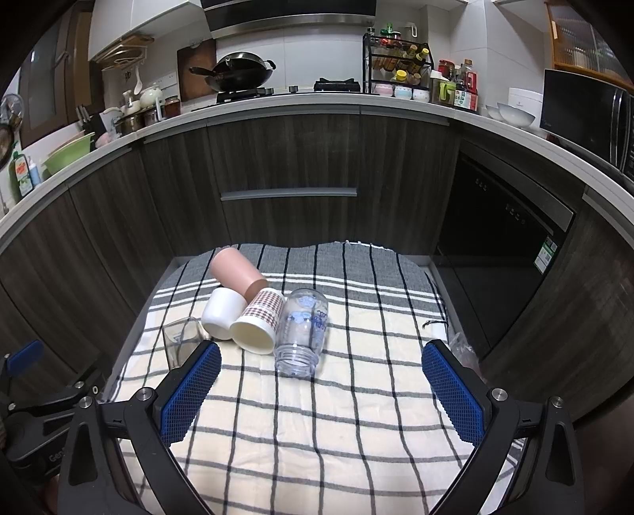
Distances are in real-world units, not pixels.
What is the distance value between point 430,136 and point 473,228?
39.3 centimetres

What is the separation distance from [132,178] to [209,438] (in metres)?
1.077

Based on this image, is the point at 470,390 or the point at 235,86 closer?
the point at 470,390

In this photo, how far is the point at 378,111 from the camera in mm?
730

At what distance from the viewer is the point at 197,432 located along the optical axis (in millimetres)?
251

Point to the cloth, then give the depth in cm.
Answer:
[337, 427], 27.0 cm

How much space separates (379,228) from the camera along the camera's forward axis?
1.071 meters

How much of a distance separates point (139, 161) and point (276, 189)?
26.95 inches

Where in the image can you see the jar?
(180, 340)

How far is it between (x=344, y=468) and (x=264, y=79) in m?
1.354

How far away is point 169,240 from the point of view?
3.670 feet

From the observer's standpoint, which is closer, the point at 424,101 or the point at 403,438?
the point at 403,438

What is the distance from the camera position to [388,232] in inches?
42.61

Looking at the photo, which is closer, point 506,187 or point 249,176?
point 506,187

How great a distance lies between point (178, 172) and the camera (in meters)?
0.875

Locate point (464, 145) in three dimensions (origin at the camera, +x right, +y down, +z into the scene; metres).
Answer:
(0.543, -0.476, 0.707)

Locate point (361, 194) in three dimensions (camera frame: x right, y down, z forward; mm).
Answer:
(171, -325, 965)

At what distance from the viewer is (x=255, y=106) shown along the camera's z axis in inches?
27.71

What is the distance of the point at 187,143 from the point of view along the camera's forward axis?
2.604 ft
